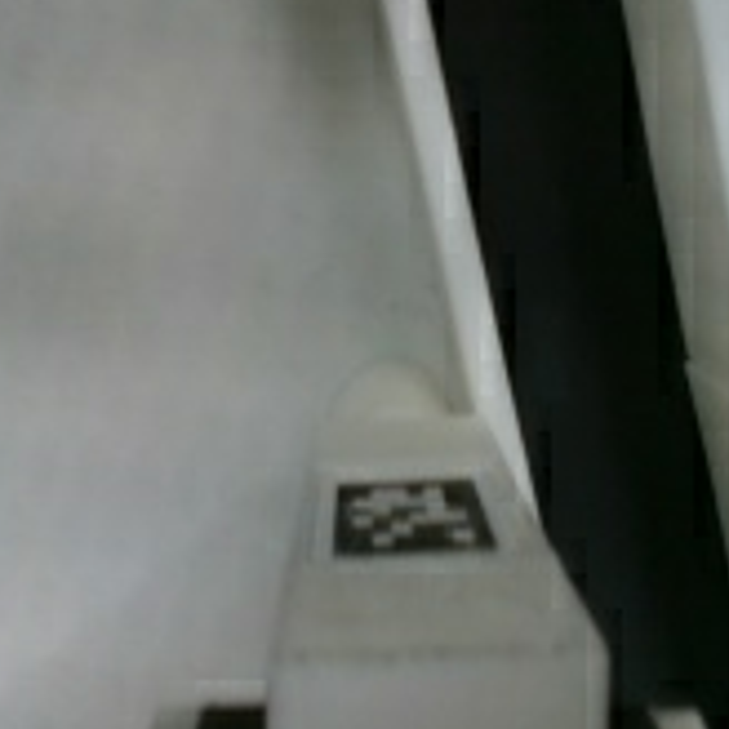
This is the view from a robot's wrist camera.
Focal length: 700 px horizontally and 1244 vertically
What's the z-distance of the point at (722,464) from the camera, in centimeters? Digits only.
14.4
depth from camera for the point at (180,486)
Use centimeters. Digits only.
15.1
The point at (522,677) — depth, in centimeters? Digits only.
6.1
What distance separates the point at (620,491) from the camera, in centimeters? Digits only.
15.3
What is the depth value of the point at (291,64), in centimeters? Digits only.
14.2
